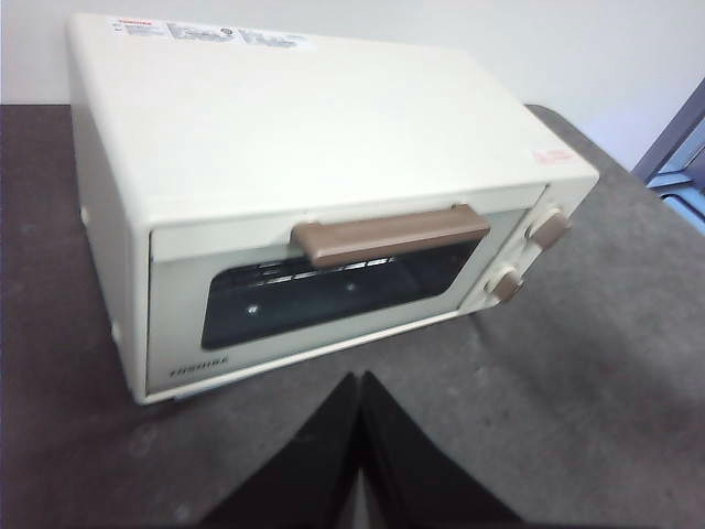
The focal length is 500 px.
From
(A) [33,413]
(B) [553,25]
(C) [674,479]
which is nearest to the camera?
(A) [33,413]

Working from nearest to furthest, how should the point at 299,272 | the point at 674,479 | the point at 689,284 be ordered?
the point at 299,272 → the point at 674,479 → the point at 689,284

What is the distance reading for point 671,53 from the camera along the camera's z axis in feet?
3.950

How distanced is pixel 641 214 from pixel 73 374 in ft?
2.812

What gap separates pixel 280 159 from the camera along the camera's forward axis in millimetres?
291

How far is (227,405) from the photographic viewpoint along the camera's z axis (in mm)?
398

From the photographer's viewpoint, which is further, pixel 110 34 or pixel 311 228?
pixel 110 34

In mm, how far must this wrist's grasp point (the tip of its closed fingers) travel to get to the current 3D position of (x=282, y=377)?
321

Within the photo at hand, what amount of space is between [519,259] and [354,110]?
0.703ft

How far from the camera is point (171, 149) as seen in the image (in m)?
0.268

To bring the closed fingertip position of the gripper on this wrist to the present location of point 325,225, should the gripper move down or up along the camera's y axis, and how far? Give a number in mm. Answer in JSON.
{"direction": "up", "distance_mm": 52}

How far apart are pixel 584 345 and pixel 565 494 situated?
194 millimetres

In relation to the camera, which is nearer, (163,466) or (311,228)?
(311,228)

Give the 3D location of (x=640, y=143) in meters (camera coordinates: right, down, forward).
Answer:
(0.825, -0.359, 1.486)

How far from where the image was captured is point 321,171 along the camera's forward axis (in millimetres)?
295

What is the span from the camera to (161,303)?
0.281 meters

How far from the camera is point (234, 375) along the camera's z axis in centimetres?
38.4

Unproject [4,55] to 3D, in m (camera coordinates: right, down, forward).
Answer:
(-0.373, -0.220, 0.523)

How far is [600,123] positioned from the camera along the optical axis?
4.203ft

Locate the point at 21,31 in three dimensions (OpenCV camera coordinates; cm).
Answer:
(-35.0, -24.2, 51.4)

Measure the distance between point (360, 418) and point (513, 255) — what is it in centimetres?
37.6

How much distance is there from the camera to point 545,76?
3.356ft

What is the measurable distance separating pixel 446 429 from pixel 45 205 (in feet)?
1.410

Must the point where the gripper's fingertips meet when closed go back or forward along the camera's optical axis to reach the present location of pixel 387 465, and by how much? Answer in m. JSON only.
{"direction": "back", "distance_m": 0.045}

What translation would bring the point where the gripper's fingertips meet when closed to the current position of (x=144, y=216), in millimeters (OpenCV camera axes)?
(-101, -52, 110)

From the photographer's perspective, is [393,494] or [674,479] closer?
[393,494]

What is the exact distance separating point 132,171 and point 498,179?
234 mm
